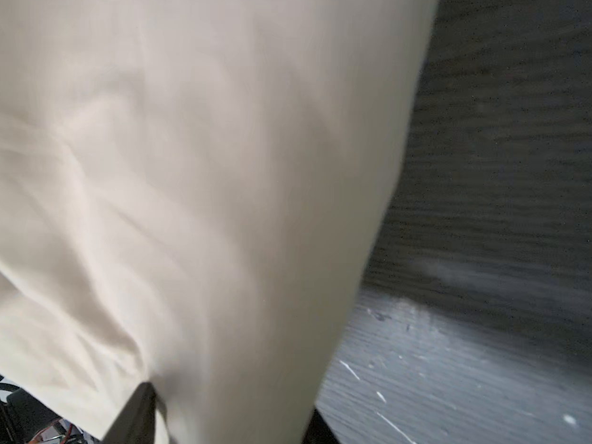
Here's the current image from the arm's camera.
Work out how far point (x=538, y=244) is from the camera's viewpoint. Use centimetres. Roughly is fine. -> 10 centimetres
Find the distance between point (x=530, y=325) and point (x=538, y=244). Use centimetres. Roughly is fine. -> 2 centimetres
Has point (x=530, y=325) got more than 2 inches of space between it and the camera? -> Yes
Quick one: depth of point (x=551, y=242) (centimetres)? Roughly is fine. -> 10 centimetres
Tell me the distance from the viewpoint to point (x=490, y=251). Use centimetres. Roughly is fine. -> 10 centimetres
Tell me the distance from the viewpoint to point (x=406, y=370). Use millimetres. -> 128 millimetres
